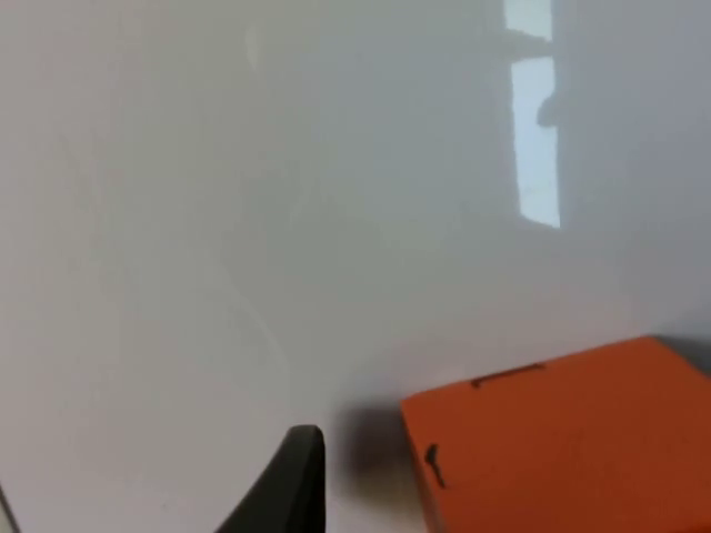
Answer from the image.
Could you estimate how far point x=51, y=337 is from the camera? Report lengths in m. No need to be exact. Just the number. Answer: 0.13
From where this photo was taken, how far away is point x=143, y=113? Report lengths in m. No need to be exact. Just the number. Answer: 0.12
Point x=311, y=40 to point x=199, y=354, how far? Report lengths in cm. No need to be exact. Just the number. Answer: 6
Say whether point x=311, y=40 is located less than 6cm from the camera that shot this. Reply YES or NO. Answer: NO
